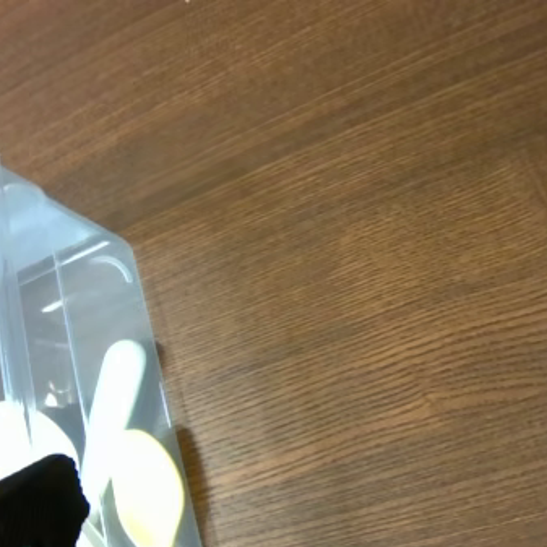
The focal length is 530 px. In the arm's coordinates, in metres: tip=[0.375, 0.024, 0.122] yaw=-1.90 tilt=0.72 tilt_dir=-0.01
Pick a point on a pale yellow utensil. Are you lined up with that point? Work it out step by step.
Pale yellow utensil: at (143, 471)
Where the gripper would land if lowered straight down: (421, 449)
Error right in the image ≈ -0.123 m
Error up in the image ≈ -0.011 m
Image right, in the arm's axes = (cos(yaw), sin(yaw)) = (cos(-1.90), sin(-1.90)) = (-0.323, -0.946)
Image up, in the arm's axes = (-sin(yaw), cos(yaw)) = (0.946, -0.323)
Move = error right × image right + error up × image up = -0.123 × (-0.323, -0.946) + (-0.011) × (0.946, -0.323) = (0.029, 0.120) m
Goal = tip + move = (0.375, 0.024) + (0.029, 0.120) = (0.404, 0.144) m
Length of the move = √(0.029² + 0.120²) = 0.123 m
Lined up (within 0.02 m)? 0.123 ≥ 0.02, so no
